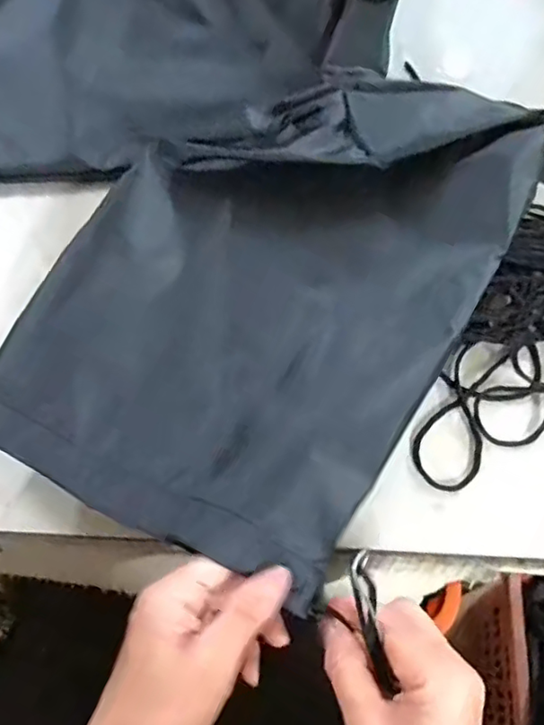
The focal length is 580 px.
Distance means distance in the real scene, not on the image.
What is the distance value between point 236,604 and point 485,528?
171 mm

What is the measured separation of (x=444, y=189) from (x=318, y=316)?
0.139m

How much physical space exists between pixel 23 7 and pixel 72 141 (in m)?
0.147

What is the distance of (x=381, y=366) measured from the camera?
0.375m

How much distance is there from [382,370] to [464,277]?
0.092 meters

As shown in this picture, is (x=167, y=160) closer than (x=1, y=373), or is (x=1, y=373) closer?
(x=1, y=373)

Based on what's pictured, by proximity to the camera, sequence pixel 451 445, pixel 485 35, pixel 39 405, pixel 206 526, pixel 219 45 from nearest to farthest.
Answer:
1. pixel 206 526
2. pixel 39 405
3. pixel 451 445
4. pixel 219 45
5. pixel 485 35

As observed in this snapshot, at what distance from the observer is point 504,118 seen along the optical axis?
1.500ft

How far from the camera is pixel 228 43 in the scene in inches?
20.92

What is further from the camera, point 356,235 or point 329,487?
point 356,235

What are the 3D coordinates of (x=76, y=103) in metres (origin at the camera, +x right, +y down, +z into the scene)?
(-0.169, -0.223, 0.515)

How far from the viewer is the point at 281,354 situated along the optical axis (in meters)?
0.372

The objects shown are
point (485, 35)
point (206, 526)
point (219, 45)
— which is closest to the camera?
point (206, 526)

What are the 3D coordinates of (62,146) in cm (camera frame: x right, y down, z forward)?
(-17.9, -18.3, 50.5)

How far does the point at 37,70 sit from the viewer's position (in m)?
0.521

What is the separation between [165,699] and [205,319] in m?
0.219

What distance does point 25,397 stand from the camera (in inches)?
13.45

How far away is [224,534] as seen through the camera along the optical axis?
11.97 inches

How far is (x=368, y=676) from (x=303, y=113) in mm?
390

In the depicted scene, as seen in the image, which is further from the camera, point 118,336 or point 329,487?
point 118,336

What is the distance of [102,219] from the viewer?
417mm

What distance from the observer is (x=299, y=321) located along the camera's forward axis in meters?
0.386

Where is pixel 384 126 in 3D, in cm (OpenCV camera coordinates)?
(8.5, -17.6, 44.6)
